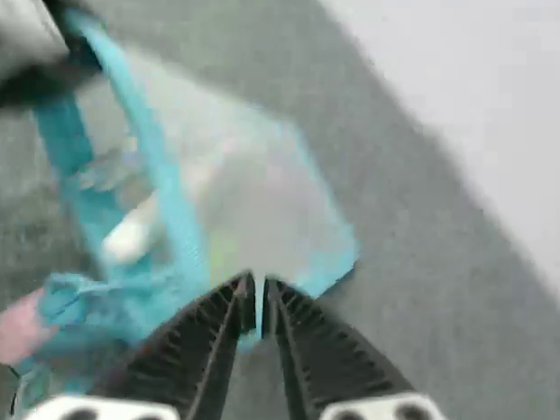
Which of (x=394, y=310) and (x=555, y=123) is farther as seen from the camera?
(x=555, y=123)

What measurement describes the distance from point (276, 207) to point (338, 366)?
8.85 inches

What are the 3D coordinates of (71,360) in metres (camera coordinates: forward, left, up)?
(0.208, 0.105, -0.075)

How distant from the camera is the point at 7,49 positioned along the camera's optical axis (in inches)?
5.43

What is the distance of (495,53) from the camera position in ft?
1.220

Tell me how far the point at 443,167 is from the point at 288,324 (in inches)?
15.12

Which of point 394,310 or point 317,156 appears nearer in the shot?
point 394,310

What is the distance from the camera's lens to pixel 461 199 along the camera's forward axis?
0.426 meters

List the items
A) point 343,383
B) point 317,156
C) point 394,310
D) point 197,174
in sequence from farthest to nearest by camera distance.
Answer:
point 317,156
point 394,310
point 197,174
point 343,383

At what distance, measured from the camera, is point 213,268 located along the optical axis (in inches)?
10.33

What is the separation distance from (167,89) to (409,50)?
263mm

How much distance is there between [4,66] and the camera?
0.479 feet

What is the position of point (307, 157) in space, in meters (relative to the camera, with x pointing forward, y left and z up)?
(0.348, -0.023, 0.045)

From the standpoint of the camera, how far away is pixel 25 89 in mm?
165

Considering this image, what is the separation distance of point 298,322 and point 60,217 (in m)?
0.187

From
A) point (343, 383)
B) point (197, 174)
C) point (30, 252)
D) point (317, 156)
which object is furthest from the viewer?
point (317, 156)

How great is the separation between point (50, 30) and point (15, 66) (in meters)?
0.022

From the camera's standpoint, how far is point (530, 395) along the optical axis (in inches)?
13.62

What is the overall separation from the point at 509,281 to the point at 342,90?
255 millimetres

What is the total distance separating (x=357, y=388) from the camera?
81 mm

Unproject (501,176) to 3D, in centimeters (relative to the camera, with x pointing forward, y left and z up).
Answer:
(40.6, -22.4, 3.4)

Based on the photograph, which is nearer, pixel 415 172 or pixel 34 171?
pixel 34 171

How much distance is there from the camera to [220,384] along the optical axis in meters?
0.097
